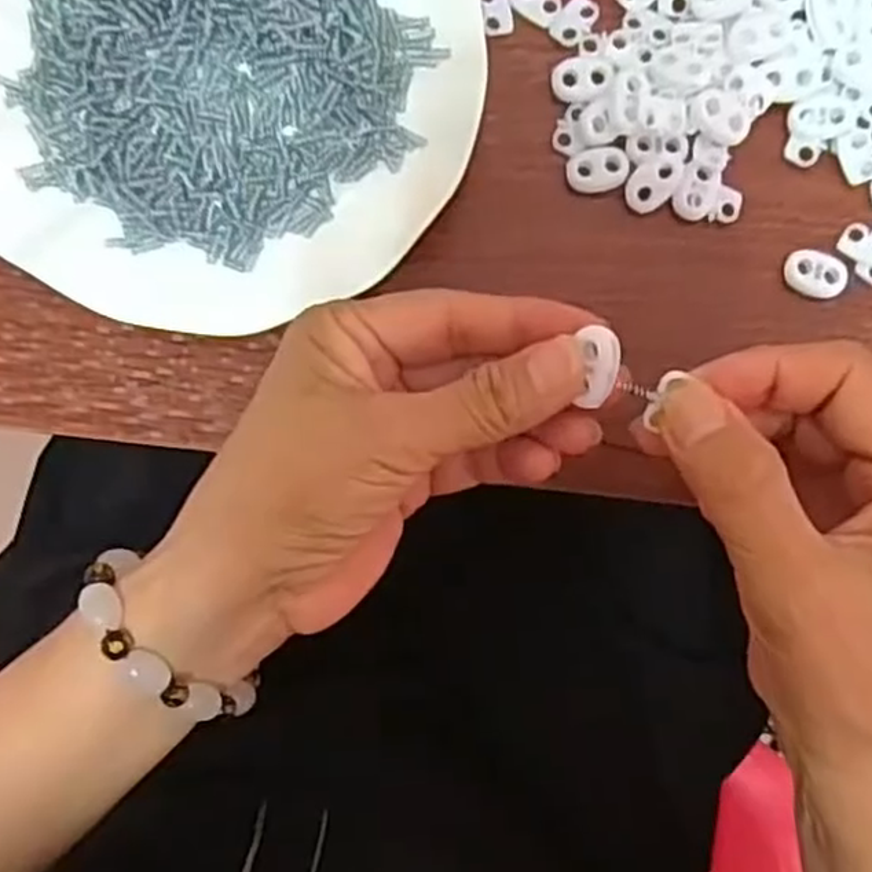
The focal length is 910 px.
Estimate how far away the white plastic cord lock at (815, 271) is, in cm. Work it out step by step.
Endpoints: (782, 274), (849, 274)
Real size ~ 2.4 cm
Size in pixels = 849 - 782 = 67 px
Distance = focal length * real size / size in pixels = 910 * 2.4 / 67 = 32.6 cm
